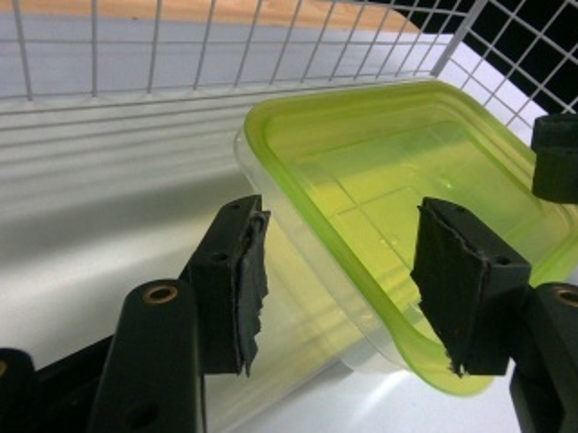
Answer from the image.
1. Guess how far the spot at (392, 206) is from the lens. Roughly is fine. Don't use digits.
Seven inches.
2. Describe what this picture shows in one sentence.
A black two-fingered gripper reaches toward a clear plastic container with a translucent yellow-green lid, beside a white wire grid.
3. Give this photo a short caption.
Gripper over a green-lidded container
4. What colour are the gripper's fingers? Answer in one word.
Black
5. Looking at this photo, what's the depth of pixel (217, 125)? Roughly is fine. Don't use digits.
Eight inches.
